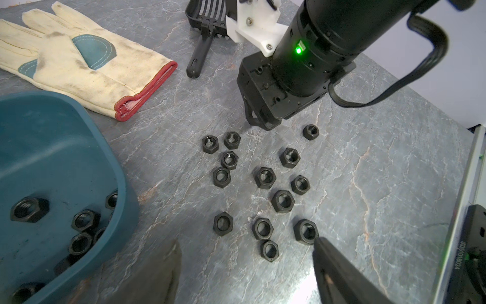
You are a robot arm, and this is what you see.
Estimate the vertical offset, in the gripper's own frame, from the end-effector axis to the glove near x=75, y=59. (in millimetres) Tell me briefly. Go 86 mm up.
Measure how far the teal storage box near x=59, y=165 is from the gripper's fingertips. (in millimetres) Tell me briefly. That's about 229 mm.
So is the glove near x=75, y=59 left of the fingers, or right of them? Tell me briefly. The glove near x=75, y=59? left.
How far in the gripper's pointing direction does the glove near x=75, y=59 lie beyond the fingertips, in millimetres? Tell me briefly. Looks like 201 mm.
